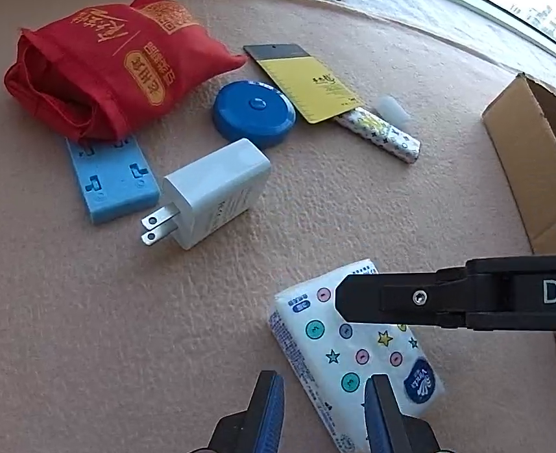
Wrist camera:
- Looking at this photo, what's the depth of pixel (381, 166)? In centimeters, please. Tell me briefly.
- In this image, the depth of pixel (381, 166) is roughly 26.1 cm.
- Camera distance of the cardboard box at pixel (543, 159)? In centimeters, please. Tell me briefly.
- From the lens, the cardboard box at pixel (543, 159) is about 27.0 cm away.
- Is pixel (442, 262) at less than 40 cm from the camera?
- yes
